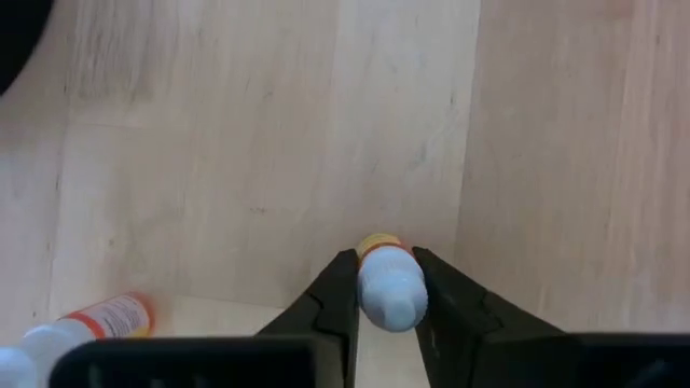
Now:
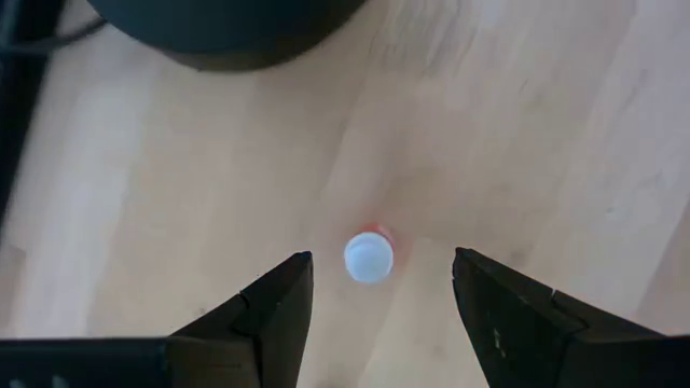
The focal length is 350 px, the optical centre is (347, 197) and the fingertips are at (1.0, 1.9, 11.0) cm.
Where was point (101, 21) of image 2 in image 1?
out of view
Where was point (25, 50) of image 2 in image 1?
out of view
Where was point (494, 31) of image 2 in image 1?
[200, 24]
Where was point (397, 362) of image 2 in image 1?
out of view
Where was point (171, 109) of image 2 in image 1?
out of view
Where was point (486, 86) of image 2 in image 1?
[207, 93]
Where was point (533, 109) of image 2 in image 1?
[266, 106]
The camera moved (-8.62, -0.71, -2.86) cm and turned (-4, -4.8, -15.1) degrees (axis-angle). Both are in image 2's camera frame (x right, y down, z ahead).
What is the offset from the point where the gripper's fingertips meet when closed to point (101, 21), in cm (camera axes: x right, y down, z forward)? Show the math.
Same point in image 1: out of view, so can't triangulate
Estimated depth ~ 16.0 cm
Right of the camera ~ -11.4 cm
Down from the camera ~ -8.2 cm
Offset = (right, down, depth) - fingertips = (-11.4, -8.2, 16.0) - (1.0, 1.9, 11.0) = (-12.4, -10.1, 5.0) cm
If I closed now, would that point be between the fingertips? no
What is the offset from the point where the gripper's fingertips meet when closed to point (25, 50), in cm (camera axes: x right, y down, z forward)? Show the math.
Same point in image 1: out of view, so can't triangulate
Estimated depth ~ 16.0 cm
Right of the camera ~ -14.9 cm
Down from the camera ~ -6.8 cm
Offset = (right, down, depth) - fingertips = (-14.9, -6.8, 16.0) - (1.0, 1.9, 11.0) = (-15.9, -8.7, 5.0) cm
If I closed now, would that point be between the fingertips? no
